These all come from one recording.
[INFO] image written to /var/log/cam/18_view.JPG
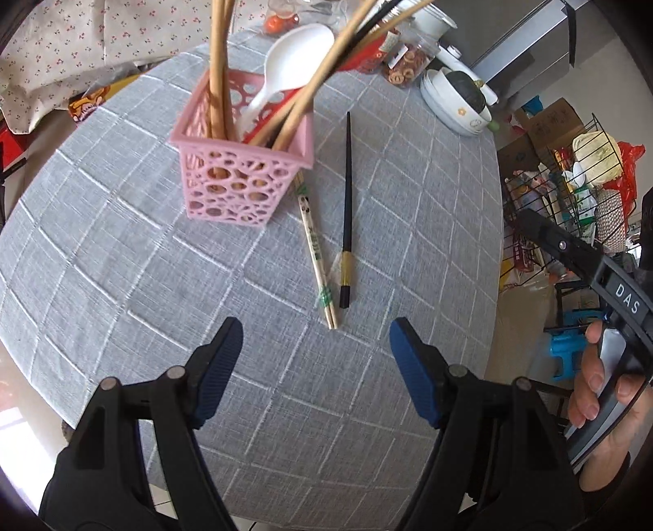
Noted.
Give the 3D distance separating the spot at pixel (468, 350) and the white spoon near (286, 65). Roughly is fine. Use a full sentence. Going straight from the spot at pixel (468, 350) to the white spoon near (286, 65) covers 14 inches.
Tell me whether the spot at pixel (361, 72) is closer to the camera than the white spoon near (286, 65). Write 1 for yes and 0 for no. 0
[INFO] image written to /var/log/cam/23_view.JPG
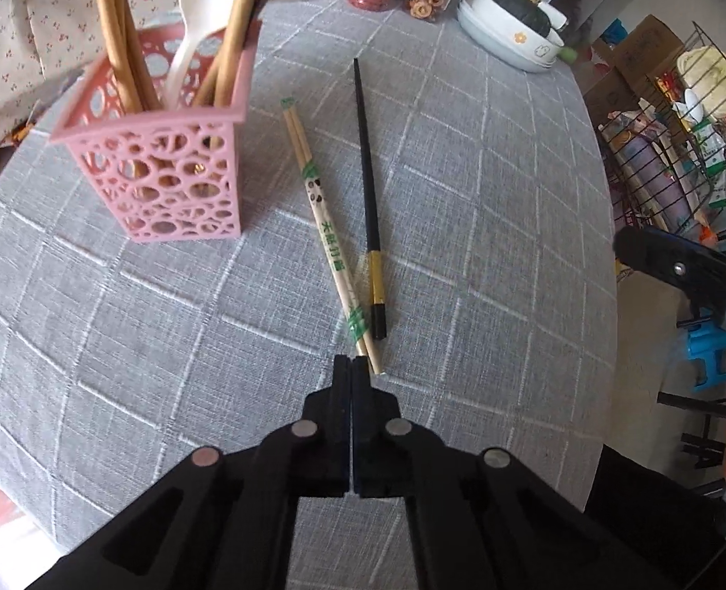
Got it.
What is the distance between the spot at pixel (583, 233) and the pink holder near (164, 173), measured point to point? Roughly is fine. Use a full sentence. The actual distance between the spot at pixel (583, 233) and the pink holder near (164, 173) is close to 14 inches.
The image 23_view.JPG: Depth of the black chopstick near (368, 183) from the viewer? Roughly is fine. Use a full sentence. In camera coordinates, the black chopstick near (368, 183) has a depth of 8 inches.
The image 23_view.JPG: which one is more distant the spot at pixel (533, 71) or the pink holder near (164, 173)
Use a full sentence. Between the spot at pixel (533, 71) and the pink holder near (164, 173), the object deeper in the scene is the spot at pixel (533, 71).
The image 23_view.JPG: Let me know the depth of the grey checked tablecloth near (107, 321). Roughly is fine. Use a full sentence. Looking through the camera, the grey checked tablecloth near (107, 321) is about 5 inches away.
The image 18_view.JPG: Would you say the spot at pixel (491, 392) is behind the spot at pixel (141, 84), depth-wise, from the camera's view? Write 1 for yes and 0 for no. 0
